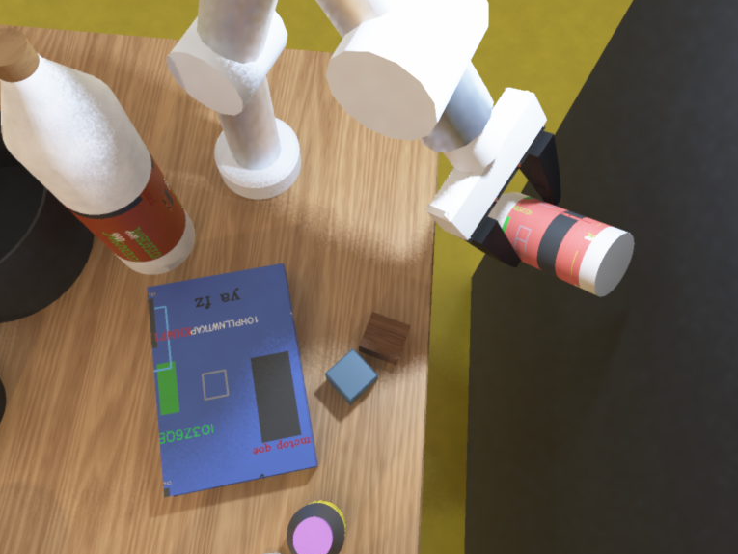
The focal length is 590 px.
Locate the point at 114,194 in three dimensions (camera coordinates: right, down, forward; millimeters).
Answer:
(-212, -69, 488)

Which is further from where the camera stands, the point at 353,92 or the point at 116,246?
the point at 116,246

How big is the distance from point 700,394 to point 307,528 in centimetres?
32.4

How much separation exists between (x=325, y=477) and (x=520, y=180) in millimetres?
1244

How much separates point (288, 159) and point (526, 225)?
285 mm

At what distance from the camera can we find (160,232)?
1.903 ft

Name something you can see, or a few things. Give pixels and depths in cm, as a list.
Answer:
- bottle (316,533): 44.7 cm
- book (229,380): 58.6 cm

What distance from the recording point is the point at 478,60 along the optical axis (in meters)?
1.773

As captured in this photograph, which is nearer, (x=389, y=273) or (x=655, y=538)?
(x=655, y=538)

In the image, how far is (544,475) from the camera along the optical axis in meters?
0.816

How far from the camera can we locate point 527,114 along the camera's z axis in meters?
0.449

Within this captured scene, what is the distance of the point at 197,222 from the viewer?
675mm

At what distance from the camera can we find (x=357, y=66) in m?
0.334

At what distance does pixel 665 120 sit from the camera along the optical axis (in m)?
0.558

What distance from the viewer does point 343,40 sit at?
0.342m

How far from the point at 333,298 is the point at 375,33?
1.195 feet

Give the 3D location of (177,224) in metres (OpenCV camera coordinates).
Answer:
(-0.198, -0.054, 0.604)

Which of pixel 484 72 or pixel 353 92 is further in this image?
pixel 484 72
